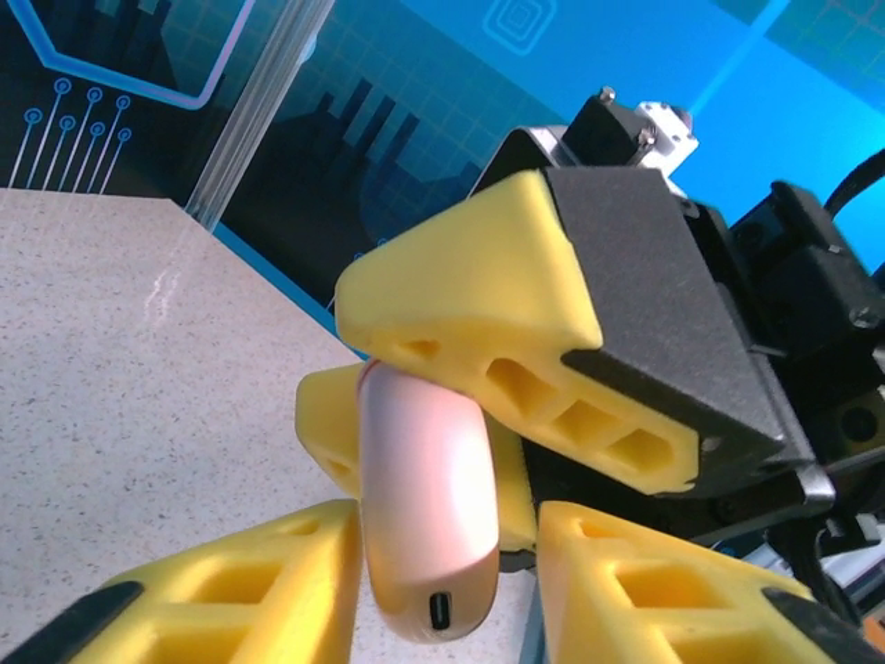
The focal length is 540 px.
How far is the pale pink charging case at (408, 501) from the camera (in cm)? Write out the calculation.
Real size ≈ 1.9 cm
Endpoints: (360, 502), (497, 500)
Size in the image = sqrt((497 - 360)^2 + (502 - 500)^2) = 137 px
Distance from the camera = focal length * real size / size in the image = 540 * 1.9 / 137 = 7.5 cm
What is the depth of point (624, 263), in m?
0.083
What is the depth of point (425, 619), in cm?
7.2
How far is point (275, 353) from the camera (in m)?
0.628
